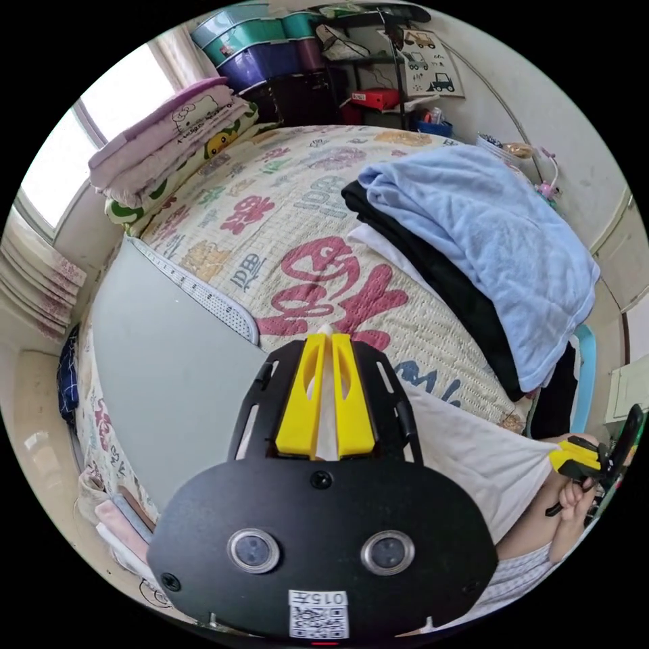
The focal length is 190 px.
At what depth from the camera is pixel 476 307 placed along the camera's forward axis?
21.5cm

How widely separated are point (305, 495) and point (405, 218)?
0.304 meters

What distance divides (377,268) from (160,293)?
21.04 inches

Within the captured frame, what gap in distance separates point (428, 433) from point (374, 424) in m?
0.216

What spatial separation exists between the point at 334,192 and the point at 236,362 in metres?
0.432

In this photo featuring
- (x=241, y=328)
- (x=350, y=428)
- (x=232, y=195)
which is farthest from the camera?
(x=232, y=195)

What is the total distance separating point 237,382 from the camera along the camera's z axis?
0.891ft

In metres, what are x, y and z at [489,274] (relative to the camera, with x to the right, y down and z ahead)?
(0.207, -0.071, 0.180)

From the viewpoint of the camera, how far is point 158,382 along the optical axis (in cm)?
30.3

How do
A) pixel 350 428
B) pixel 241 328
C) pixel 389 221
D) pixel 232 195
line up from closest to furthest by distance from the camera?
pixel 350 428, pixel 389 221, pixel 241 328, pixel 232 195

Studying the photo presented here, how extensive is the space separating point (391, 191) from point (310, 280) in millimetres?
195

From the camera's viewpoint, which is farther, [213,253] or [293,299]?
[213,253]

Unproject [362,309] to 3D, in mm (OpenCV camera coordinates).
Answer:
(58, -34, 294)

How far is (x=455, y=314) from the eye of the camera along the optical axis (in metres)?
0.249

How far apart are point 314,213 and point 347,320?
0.262 meters

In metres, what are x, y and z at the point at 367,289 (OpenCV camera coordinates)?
(0.067, -0.068, 0.298)

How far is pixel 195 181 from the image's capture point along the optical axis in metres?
0.640

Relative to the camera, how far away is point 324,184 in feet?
1.335

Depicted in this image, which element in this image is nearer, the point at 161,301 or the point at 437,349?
the point at 437,349

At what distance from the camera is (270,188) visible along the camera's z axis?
44.9 centimetres

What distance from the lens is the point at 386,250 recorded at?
288mm

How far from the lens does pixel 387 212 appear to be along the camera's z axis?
0.794 ft

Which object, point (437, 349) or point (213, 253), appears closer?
point (437, 349)
